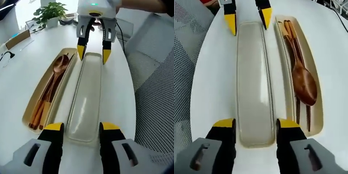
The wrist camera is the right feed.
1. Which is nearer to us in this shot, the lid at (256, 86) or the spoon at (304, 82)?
The spoon.
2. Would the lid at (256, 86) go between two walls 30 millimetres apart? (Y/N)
N.
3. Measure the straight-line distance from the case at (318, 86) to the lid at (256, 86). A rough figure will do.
97 millimetres.
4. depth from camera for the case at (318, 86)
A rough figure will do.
113 millimetres.
